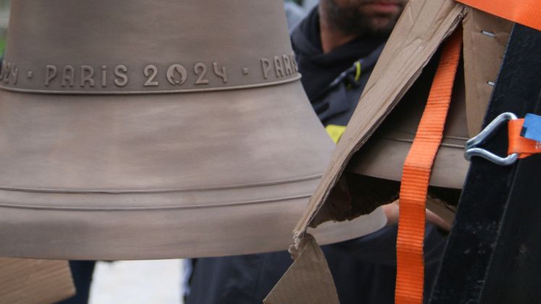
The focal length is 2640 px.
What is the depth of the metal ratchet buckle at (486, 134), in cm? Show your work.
Edge pixels: (464, 155), (517, 155)
Actual size ≈ 6.4 cm
Size in pixels = 517 − 464 = 53 px
Distance from the camera = focal length × actual size / size in pixels = 2640 × 6.4 / 53 = 318.8 cm
